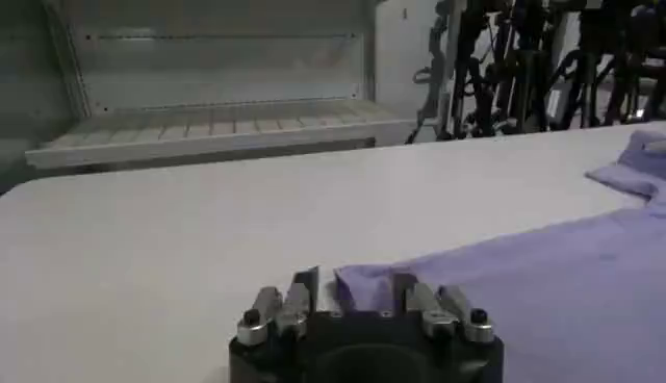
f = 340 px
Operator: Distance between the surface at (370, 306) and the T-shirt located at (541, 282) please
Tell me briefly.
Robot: Straight-line distance, the surface at (370, 306) to the T-shirt located at (541, 282): 12.3 centimetres.
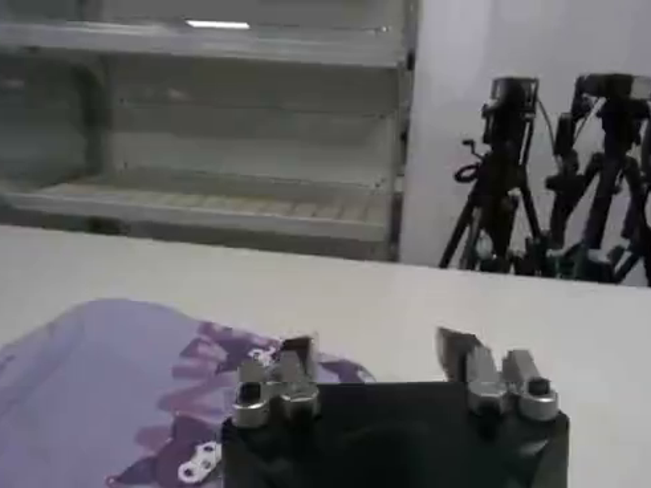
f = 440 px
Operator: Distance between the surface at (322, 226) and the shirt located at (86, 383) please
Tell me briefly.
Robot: Straight-line distance, the surface at (322, 226) to the shirt located at (86, 383): 69.0 centimetres.
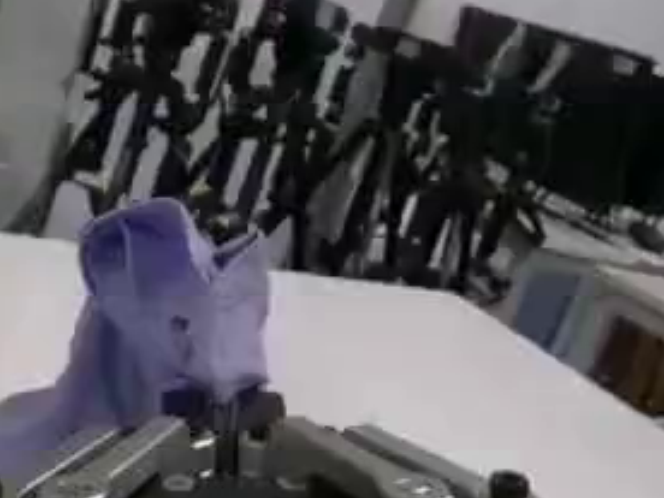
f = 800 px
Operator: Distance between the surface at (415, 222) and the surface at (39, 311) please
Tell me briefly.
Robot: Straight-line distance, the surface at (415, 222) to the surface at (39, 311): 106.8 centimetres.
